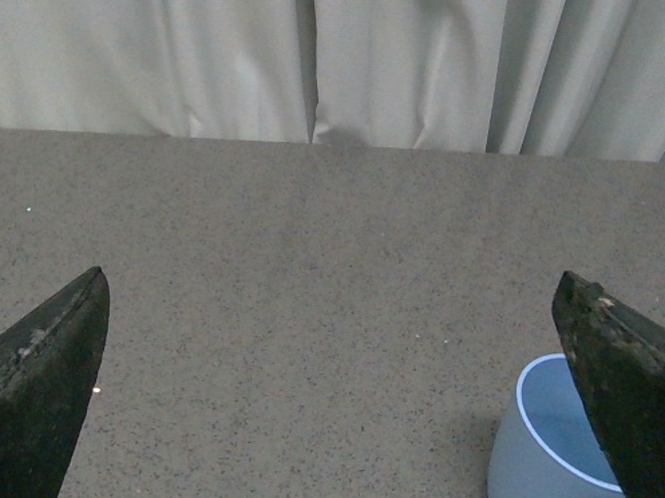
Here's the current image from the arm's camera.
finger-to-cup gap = 0.220 m
